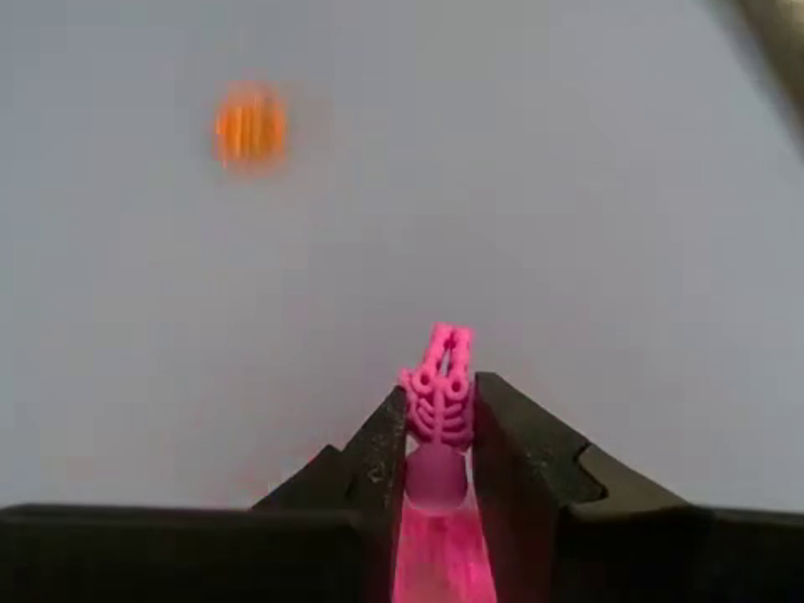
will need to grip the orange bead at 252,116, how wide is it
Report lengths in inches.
Approximately 0.9 in.
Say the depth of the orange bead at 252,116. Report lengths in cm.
Approximately 18.8 cm.
